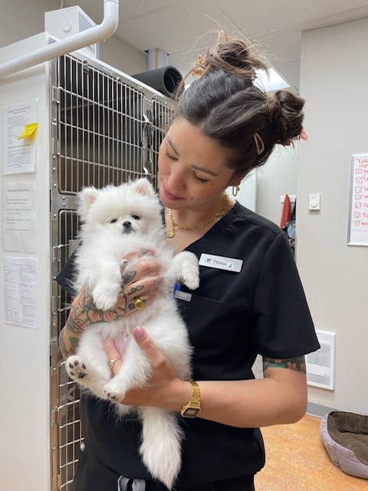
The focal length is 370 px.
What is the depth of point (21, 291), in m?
1.606
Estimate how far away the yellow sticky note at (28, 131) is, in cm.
150.2
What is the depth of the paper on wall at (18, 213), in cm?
157.8
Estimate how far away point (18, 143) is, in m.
1.556
